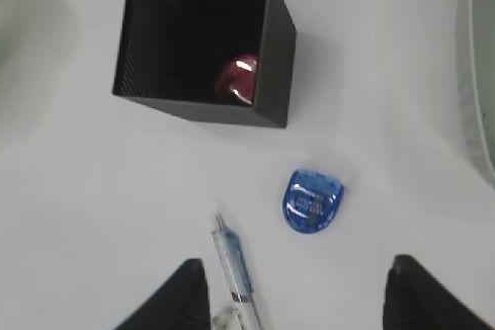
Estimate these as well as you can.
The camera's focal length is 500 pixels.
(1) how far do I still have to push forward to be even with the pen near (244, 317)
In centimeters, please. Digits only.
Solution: 16.4
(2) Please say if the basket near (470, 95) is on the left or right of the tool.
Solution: right
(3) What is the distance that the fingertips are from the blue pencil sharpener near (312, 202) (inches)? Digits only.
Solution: 8.0
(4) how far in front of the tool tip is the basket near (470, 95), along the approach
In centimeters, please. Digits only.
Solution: 14.1
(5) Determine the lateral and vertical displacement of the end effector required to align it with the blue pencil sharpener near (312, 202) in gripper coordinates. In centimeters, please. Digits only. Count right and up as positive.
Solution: (1.6, -8.2)
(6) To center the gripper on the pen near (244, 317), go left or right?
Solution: left
